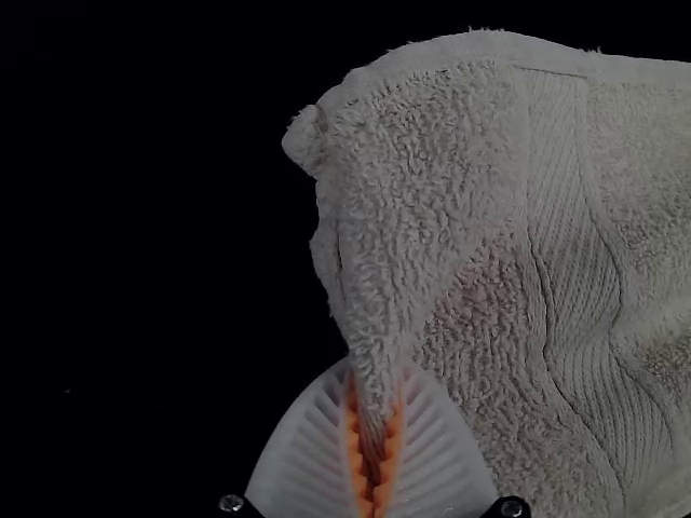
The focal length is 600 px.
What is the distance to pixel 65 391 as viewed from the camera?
0.19 m

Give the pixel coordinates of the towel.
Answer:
(432, 183)

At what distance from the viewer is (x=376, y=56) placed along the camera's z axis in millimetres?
253
